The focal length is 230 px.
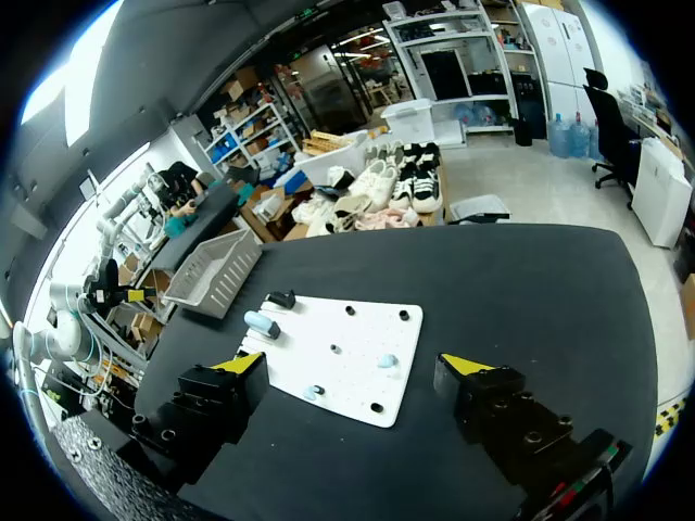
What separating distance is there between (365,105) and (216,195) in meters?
3.703

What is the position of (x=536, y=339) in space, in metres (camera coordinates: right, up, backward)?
(0.216, -0.078, -0.195)

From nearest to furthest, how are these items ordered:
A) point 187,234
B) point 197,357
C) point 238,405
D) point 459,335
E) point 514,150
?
point 238,405 → point 459,335 → point 197,357 → point 187,234 → point 514,150

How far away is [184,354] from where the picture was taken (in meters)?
0.445

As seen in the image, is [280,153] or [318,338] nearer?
[318,338]

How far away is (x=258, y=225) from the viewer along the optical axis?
5.248ft

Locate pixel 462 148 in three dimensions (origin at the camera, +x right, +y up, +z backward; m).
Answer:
(1.305, 1.481, -2.210)

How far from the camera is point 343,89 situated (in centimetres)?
308.9

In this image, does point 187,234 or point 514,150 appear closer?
point 187,234

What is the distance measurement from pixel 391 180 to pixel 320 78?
3.487 meters

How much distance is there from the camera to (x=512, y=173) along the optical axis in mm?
1584

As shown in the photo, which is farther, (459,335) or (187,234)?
(187,234)

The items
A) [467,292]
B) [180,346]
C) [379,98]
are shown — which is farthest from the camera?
[379,98]

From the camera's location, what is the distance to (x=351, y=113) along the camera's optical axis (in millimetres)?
3371

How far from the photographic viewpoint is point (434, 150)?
3.301 feet

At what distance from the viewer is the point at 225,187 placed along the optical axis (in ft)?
4.477

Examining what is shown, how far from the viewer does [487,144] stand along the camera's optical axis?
6.790 feet

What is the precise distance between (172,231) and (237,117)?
2630 millimetres

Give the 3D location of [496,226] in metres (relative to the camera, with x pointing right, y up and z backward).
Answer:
(0.246, 0.079, -0.329)

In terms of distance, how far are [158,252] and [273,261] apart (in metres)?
2.805

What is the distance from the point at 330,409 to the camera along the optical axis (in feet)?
0.790

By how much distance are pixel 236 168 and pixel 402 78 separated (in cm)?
367.2

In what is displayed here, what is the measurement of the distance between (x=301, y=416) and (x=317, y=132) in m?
1.490
